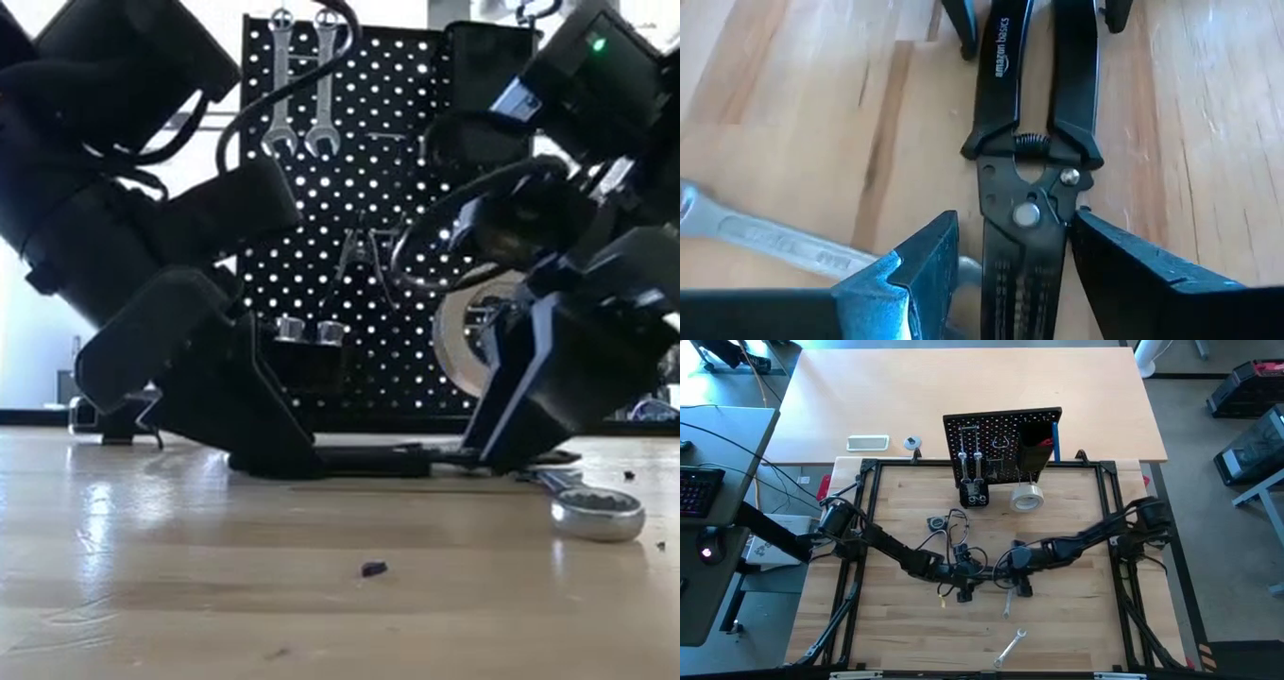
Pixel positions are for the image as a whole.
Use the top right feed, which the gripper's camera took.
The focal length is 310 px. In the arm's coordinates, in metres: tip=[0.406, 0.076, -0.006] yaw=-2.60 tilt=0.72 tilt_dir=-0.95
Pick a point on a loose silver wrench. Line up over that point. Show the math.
Loose silver wrench: pixel (766, 240)
Where the gripper would land: (1016, 223)
Error right in the image ≈ -0.096 m
Error up in the image ≈ -0.006 m
Image right, in the arm's axes = (cos(yaw), sin(yaw)) = (cos(-2.60), sin(-2.60)) = (-0.857, -0.516)
Image up, in the arm's axes = (-sin(yaw), cos(yaw)) = (0.516, -0.857)
Move = error right · image right + error up · image up = -0.096 · (-0.857, -0.516) + (-0.006) · (0.516, -0.857) = (0.079, 0.055) m
New position = tip + move = (0.406, 0.076) + (0.079, 0.055) = (0.485, 0.131) m
Length of the move = √(0.079² + 0.055²) = 0.096 m
Lined up before the move (within 0.02 m)? 0.096 ≥ 0.02, so no
